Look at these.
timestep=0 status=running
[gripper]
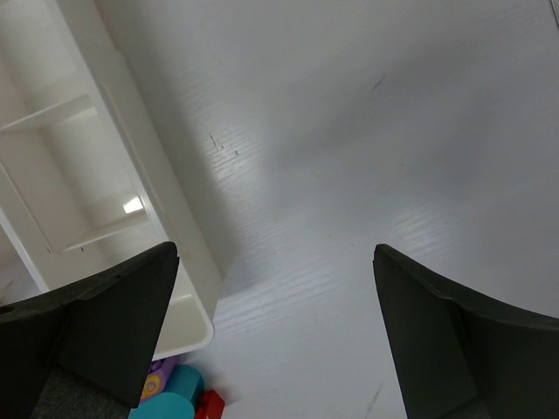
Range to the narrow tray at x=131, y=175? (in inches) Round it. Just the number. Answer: 8
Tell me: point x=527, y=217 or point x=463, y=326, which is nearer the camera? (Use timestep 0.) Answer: point x=463, y=326
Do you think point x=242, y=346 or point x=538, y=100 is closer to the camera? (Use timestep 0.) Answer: point x=538, y=100
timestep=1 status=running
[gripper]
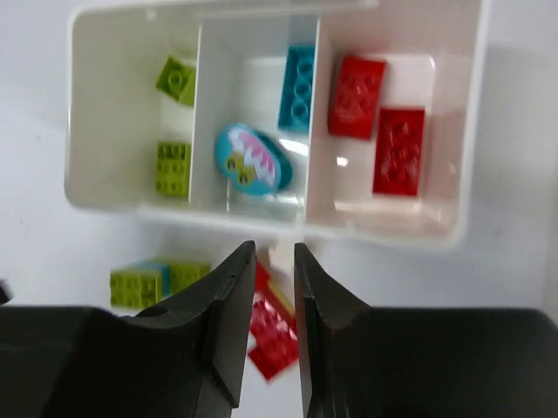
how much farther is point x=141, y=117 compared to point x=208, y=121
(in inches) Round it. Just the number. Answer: 2
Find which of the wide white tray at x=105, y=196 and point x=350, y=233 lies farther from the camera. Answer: wide white tray at x=105, y=196
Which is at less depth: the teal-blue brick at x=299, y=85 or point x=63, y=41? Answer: teal-blue brick at x=299, y=85
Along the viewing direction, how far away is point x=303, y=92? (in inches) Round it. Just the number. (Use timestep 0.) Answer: 9
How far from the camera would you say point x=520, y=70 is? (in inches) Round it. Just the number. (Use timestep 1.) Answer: 9
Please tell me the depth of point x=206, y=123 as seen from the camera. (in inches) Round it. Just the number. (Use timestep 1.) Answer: 10
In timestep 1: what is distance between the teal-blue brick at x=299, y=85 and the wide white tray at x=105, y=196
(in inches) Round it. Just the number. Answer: 7
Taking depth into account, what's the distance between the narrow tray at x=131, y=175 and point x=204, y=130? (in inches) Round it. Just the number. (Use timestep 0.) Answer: 3
